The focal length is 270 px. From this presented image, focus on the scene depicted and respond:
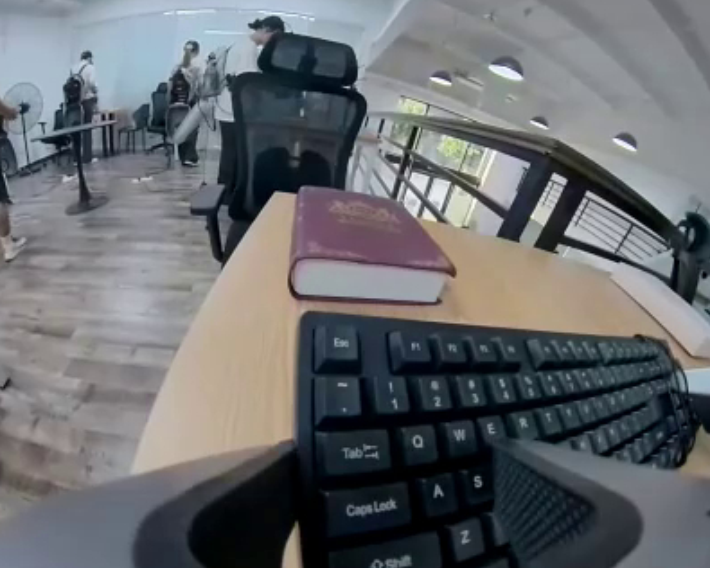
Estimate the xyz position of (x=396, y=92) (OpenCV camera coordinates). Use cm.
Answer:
(90.1, -487.5, 612.4)

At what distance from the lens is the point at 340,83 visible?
92.4 centimetres

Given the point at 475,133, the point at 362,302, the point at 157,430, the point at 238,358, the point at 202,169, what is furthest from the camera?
the point at 202,169

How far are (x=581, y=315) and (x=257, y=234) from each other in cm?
49.1

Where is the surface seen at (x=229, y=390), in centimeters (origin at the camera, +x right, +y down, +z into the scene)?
(-8.4, 6.8, 16.4)

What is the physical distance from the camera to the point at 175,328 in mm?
1203

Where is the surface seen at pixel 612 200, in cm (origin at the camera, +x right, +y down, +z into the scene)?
(77.6, -28.4, 60.5)

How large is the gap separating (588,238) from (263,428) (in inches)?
292.73

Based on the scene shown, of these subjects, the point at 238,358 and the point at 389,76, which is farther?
the point at 389,76

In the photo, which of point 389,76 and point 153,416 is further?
point 389,76

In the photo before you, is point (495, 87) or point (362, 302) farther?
point (495, 87)

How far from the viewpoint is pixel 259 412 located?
0.156m

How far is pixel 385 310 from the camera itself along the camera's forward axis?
258mm

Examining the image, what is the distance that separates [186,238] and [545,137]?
2147mm

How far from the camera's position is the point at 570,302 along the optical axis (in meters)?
0.363

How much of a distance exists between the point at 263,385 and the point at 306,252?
4.47 inches

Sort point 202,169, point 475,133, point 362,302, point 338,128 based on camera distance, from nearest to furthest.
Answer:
point 362,302
point 475,133
point 338,128
point 202,169

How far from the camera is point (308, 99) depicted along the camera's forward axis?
954mm

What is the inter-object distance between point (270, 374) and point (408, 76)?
7.700 metres

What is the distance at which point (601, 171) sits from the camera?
0.547m

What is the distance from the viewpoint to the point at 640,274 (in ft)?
1.591

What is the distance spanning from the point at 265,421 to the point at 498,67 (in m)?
4.537

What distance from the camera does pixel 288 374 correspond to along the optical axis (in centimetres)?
18.2
